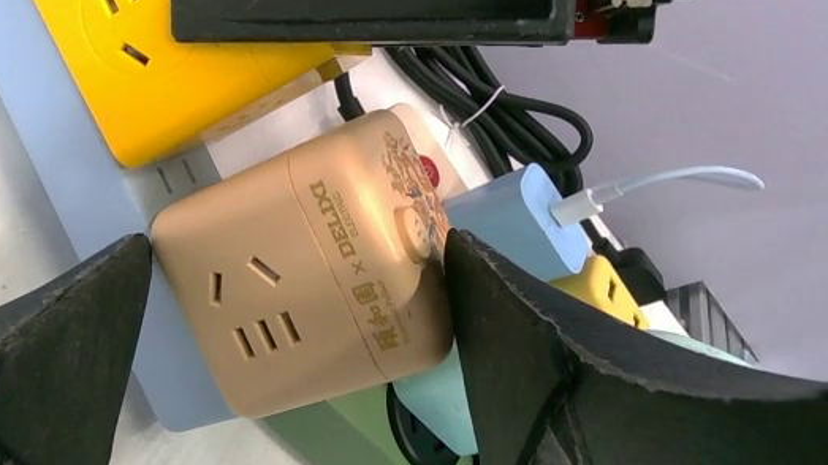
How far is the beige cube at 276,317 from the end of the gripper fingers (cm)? 2.0 cm.
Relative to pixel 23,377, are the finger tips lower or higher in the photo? Higher.
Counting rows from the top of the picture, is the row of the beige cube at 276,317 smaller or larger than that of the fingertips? Larger.
